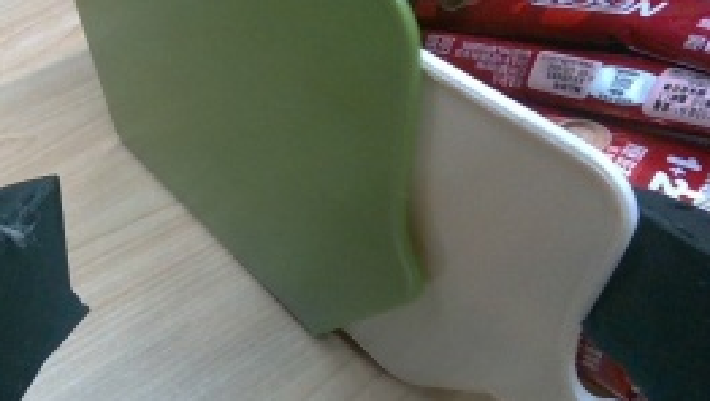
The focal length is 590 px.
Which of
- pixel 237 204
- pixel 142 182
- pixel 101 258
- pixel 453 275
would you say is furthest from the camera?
pixel 142 182

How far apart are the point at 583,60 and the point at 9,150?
211 millimetres

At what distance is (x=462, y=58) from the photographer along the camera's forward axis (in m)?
0.18

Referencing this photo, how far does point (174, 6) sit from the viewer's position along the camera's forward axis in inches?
5.41

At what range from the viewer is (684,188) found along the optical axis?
0.13 m

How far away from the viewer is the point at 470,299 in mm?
112

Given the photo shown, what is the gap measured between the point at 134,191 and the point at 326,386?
104mm

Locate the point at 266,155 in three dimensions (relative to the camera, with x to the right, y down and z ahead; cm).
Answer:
(-2.2, -1.1, 14.3)

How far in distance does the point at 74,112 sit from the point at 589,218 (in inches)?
8.80

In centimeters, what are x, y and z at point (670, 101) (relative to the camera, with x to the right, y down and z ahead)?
(7.4, -2.4, 15.2)

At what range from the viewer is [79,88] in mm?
250

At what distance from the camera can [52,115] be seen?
239mm

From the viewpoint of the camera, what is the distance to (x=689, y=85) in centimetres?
15.1

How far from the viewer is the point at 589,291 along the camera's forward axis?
9.1cm

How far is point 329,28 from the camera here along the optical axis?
10.1 centimetres

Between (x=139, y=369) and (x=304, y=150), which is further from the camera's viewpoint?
(x=139, y=369)

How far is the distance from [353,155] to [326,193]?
18mm

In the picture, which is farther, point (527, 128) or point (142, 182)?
point (142, 182)

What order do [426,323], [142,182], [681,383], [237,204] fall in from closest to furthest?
[681,383] < [426,323] < [237,204] < [142,182]

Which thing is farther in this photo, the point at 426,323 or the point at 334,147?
the point at 426,323

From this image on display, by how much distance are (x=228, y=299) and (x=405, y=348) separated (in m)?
0.07

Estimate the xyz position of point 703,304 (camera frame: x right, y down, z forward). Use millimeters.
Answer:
(40, 12, 74)

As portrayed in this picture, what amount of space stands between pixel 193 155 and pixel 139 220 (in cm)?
4.6
